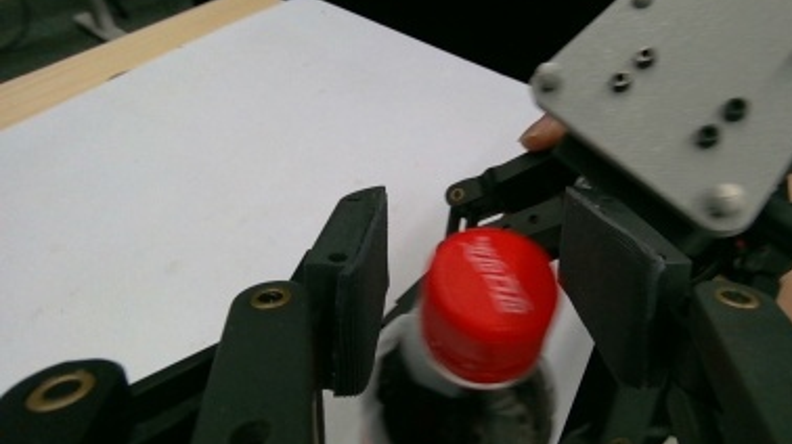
The red cap at (489, 283) has a width of 1.1 inches.
The estimated depth of the bottle at (457, 401) from the camera is 4.4 inches.
In this image, the depth of the red cap at (489, 283) is roughly 3.9 inches.
A straight line from the bottle at (457, 401) to the red cap at (489, 283) would be 1.4 inches long.
